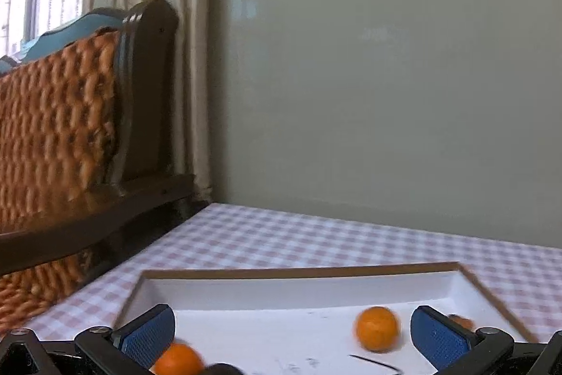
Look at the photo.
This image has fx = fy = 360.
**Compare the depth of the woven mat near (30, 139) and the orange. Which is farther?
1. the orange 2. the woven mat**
2.

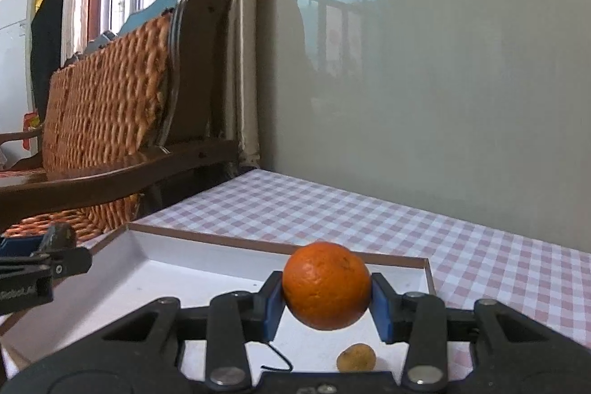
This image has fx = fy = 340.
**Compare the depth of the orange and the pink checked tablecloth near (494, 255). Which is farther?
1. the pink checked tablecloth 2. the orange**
1.

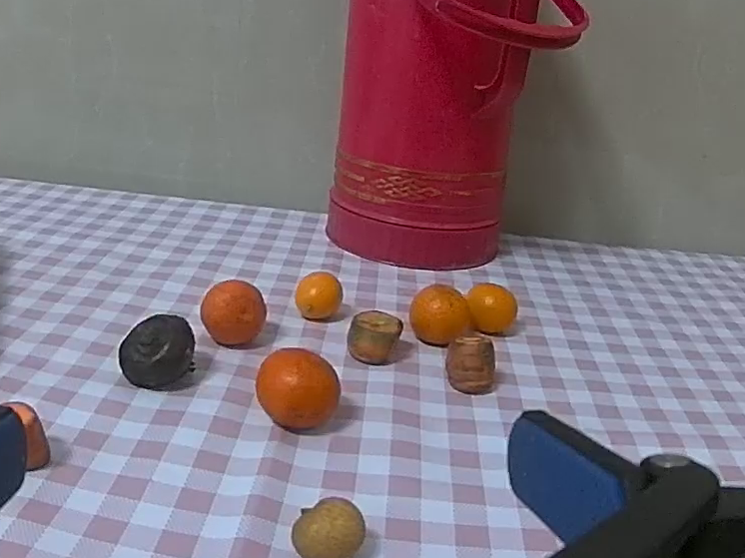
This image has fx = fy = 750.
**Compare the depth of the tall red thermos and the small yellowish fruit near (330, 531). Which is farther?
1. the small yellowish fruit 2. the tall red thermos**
2.

